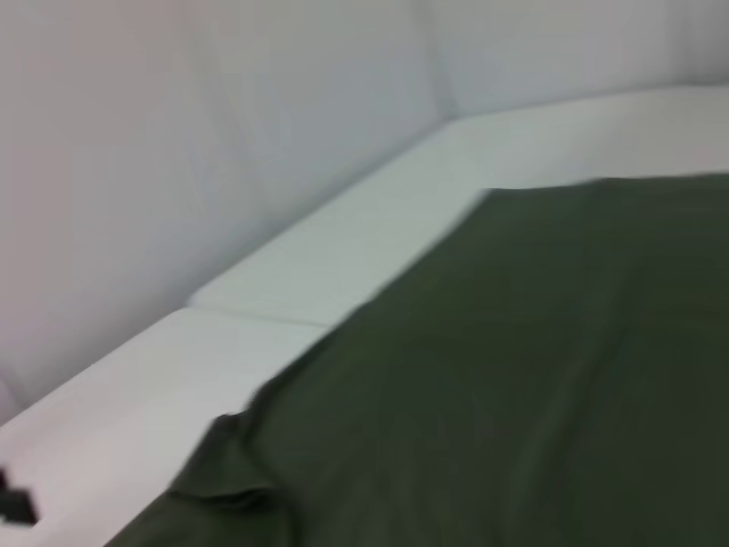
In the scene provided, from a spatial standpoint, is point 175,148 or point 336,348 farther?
point 175,148

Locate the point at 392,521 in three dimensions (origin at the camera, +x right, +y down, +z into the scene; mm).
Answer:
(12, 143, 403)

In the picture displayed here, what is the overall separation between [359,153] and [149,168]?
356 millimetres

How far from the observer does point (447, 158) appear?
3.385 ft

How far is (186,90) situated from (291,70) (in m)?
0.17

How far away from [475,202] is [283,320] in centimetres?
27.5

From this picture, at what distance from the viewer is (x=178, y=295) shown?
0.94 meters

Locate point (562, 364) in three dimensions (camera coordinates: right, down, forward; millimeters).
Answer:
(131, 62, 477)

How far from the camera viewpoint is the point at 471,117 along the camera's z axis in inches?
47.18

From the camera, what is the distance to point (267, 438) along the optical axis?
52.9 centimetres

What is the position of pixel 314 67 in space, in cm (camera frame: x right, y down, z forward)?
(-8.6, -31.3, 104.5)

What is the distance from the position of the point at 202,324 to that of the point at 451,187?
362 mm

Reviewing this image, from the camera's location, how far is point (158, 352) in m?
0.77

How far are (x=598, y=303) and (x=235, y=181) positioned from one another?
0.60m

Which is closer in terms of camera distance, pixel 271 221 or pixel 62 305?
pixel 62 305

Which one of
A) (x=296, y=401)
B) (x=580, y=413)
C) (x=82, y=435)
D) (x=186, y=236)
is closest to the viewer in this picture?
(x=580, y=413)

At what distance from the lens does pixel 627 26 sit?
0.93 m

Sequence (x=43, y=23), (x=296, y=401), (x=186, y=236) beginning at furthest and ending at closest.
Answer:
(x=186, y=236) > (x=43, y=23) > (x=296, y=401)

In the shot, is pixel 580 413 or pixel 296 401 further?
pixel 296 401

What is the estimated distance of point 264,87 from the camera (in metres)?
0.99

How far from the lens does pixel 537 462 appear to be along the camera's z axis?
0.40 metres

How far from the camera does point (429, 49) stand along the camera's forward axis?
3.858 feet

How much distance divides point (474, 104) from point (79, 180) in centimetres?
64.8
